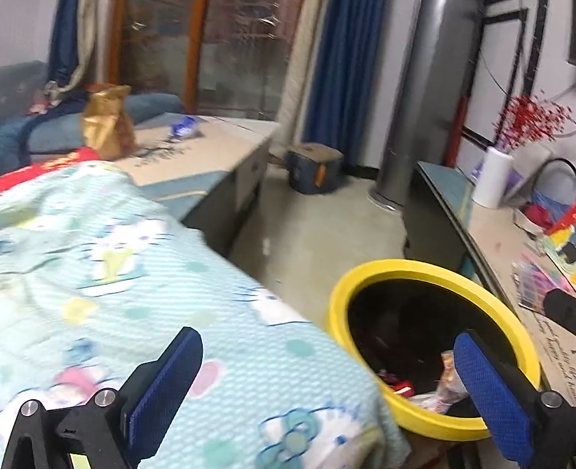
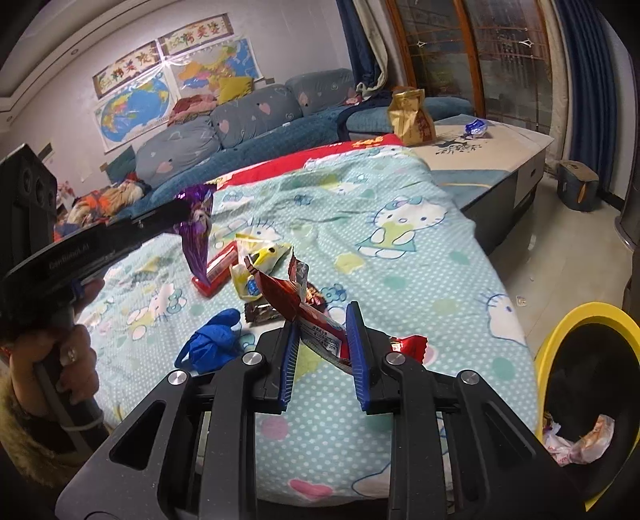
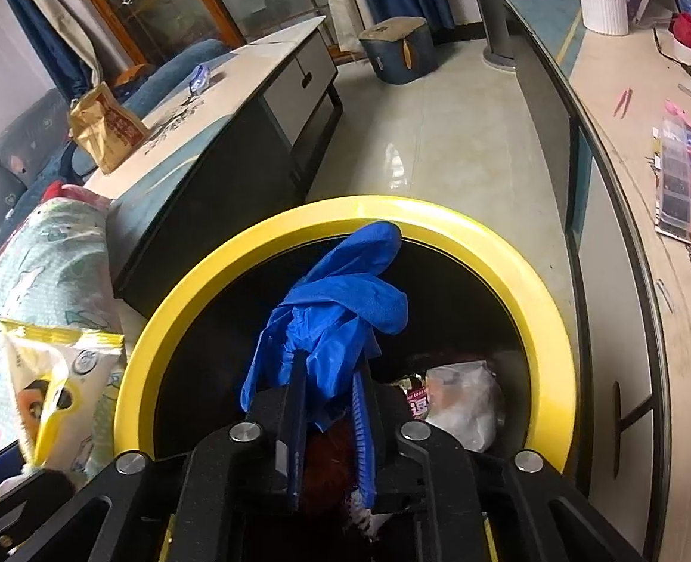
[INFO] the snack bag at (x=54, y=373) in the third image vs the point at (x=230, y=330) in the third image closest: snack bag at (x=54, y=373) in the third image
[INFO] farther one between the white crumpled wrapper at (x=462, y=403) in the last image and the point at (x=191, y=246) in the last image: point at (x=191, y=246) in the last image
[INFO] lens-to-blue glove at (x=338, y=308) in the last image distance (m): 0.12
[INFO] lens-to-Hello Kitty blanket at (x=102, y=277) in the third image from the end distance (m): 0.25
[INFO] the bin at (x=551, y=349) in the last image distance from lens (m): 0.15
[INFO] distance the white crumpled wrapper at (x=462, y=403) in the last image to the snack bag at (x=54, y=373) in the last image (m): 0.22
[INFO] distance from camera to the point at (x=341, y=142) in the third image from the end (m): 1.98
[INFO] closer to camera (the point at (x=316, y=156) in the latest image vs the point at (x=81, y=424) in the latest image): point at (x=81, y=424) in the latest image
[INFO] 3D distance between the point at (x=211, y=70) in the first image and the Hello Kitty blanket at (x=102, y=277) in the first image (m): 2.37
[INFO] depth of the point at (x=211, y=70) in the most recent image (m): 1.22
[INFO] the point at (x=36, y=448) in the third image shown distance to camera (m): 0.09
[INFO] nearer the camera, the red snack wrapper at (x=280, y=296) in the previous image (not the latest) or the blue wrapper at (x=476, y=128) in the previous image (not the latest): red snack wrapper
